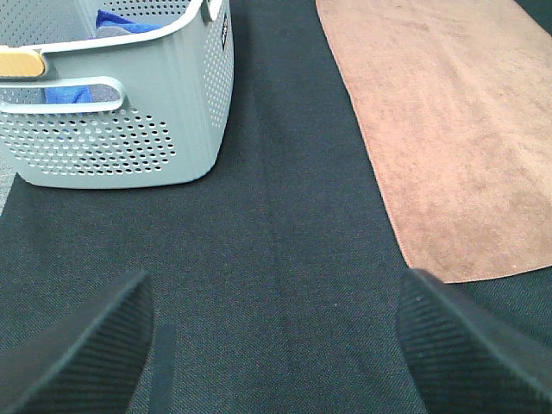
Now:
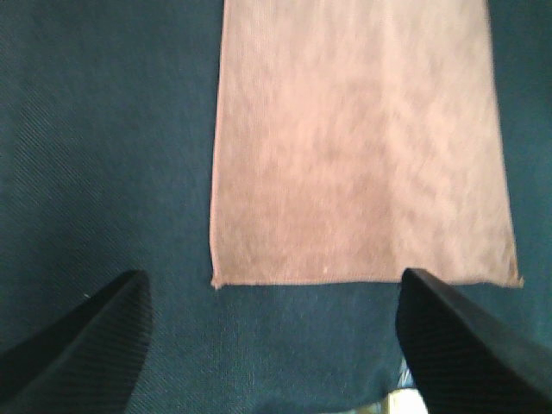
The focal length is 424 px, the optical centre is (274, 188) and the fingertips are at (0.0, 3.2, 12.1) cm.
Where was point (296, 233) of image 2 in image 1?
[473, 244]
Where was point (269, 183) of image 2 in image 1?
[435, 217]
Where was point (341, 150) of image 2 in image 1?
[485, 182]
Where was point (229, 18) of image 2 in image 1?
[366, 134]
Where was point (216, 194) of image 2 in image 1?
[397, 231]
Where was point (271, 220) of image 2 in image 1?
[447, 239]
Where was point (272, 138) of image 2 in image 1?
[425, 189]
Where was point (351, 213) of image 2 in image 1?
[517, 221]
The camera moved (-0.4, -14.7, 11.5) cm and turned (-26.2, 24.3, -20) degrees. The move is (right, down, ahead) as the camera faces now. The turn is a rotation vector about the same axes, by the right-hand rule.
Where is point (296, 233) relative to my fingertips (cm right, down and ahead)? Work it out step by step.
In image 1: (473, 244)
Lens distortion: small
Without the rotation = (473, 244) rotated by (26.2, -24.3, 20) degrees = (288, 81)
Disparity in y = 81 - 233 = -152 px
Pixels from centre = 81 - 188 = -107 px
Depth = (focal length · move down - pixels from centre · move ahead) / disparity = (424 · (-14.7) - (-107) · 11.5) / (-152) = (-6232.8 - (-1230.5)) / (-152) = -5002.3 / (-152) = 32.9 cm
Right of the camera = (x - centre x) · depth / focal length = (296 - 274) · 32.9 / 424 = 1.7 cm
Down from the camera = (y - centre y) · depth / focal length = (233 - 188) · 32.9 / 424 = 3.5 cm
Offset = (right, down, depth) - fingertips = (1.7, 3.5, 32.9) - (0.0, 3.2, 12.1) = (1.7, 0.3, 20.8) cm
Between the fingers? no
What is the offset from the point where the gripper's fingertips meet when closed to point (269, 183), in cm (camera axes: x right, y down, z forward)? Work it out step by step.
In image 1: (435, 217)
Lens distortion: small
Without the rotation = (435, 217) rotated by (26.2, -24.3, 20) degrees = (267, 43)
Disparity in y = 43 - 183 = -140 px
Pixels from centre = 43 - 188 = -145 px
Depth = (focal length · move down - pixels from centre · move ahead) / disparity = (424 · (-14.7) - (-145) · 11.5) / (-140) = (-6232.8 - (-1667.5)) / (-140) = -4565.3 / (-140) = 32.6 cm
Right of the camera = (x - centre x) · depth / focal length = (269 - 274) · 32.6 / 424 = -0.4 cm
Down from the camera = (y - centre y) · depth / focal length = (183 - 188) · 32.6 / 424 = -0.4 cm
Offset = (right, down, depth) - fingertips = (-0.4, -0.4, 32.6) - (0.0, 3.2, 12.1) = (-0.4, -3.6, 20.5) cm
Between the fingers? no
